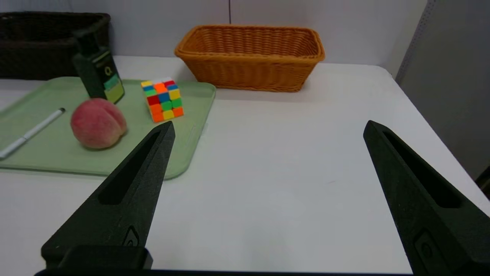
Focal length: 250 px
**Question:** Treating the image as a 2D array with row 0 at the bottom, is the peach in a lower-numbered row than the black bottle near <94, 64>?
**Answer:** Yes

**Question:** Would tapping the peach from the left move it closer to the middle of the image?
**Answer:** Yes

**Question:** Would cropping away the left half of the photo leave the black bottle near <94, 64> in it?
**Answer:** No

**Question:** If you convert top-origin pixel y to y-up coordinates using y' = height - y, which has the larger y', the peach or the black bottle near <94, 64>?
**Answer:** The black bottle

